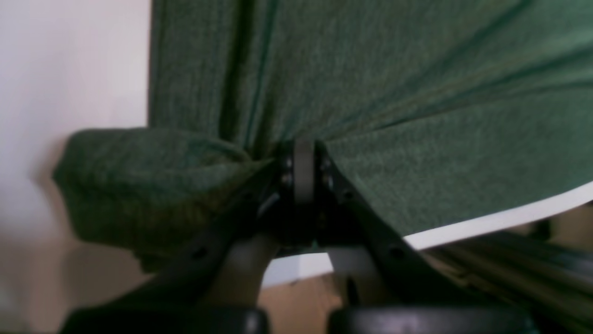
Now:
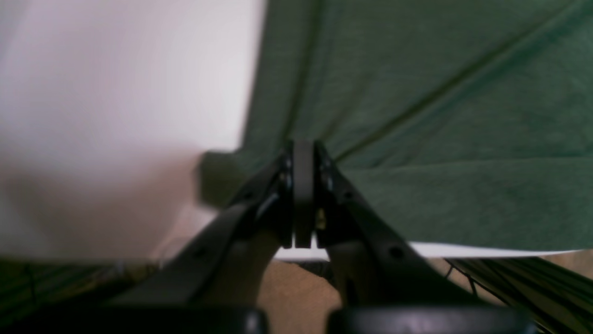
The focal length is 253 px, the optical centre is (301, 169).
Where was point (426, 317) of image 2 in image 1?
on the gripper
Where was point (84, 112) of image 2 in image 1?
out of view
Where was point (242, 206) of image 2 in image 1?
on the gripper
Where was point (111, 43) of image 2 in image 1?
out of view
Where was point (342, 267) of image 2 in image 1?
on the gripper
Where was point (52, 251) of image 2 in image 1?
out of view
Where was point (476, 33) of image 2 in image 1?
out of view
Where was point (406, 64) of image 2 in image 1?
out of view
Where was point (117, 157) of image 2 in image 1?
out of view
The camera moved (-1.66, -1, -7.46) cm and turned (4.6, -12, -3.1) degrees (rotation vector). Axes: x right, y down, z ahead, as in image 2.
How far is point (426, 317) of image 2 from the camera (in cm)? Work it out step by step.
Match in image 1: it moves with the camera, so can't triangulate
Estimated depth ≈ 3.9 cm
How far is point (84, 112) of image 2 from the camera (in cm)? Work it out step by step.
Match in image 1: out of view, so can't triangulate
Estimated depth ≈ 19.2 cm
